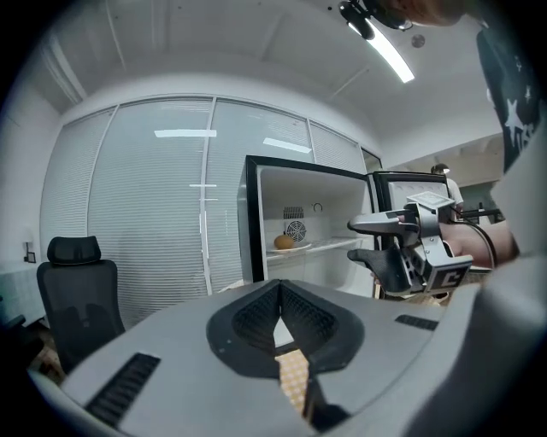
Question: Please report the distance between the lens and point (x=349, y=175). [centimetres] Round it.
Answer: Its depth is about 35 centimetres.

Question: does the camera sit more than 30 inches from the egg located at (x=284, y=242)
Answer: No

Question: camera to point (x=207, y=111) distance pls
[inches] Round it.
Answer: 36 inches, roughly.

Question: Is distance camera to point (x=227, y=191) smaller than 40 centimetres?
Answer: No

